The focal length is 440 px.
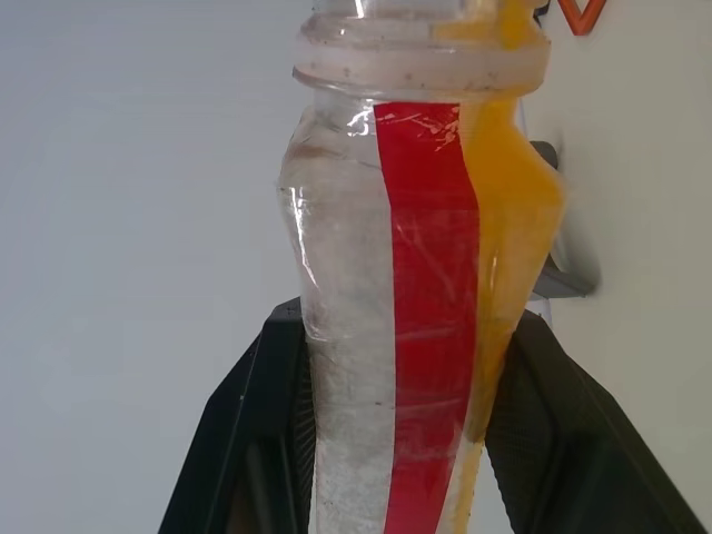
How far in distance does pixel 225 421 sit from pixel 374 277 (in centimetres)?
2.9

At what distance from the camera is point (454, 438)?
7.8 centimetres

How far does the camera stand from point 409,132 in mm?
63

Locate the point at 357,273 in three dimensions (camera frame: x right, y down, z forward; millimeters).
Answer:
(0, 0, 65)

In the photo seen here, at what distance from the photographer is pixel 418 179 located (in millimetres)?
61

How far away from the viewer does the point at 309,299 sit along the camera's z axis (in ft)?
0.234

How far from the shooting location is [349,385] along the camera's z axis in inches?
2.93

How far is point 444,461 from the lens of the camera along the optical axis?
0.081 m

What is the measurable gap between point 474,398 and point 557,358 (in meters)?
0.015

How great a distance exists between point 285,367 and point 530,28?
0.061 meters

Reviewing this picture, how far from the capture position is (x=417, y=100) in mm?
61

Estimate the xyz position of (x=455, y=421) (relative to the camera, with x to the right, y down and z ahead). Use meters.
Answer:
(0.017, 0.026, 0.076)

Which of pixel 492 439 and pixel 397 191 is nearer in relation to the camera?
pixel 397 191

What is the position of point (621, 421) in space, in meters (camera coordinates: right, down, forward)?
(0.039, 0.022, 0.064)

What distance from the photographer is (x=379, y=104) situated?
63mm

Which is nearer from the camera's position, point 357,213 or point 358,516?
point 357,213

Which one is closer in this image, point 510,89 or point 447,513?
point 510,89

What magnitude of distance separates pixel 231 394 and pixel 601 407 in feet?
0.176

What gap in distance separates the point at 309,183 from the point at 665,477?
2.55 inches

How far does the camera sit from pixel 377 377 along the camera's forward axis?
7.2cm
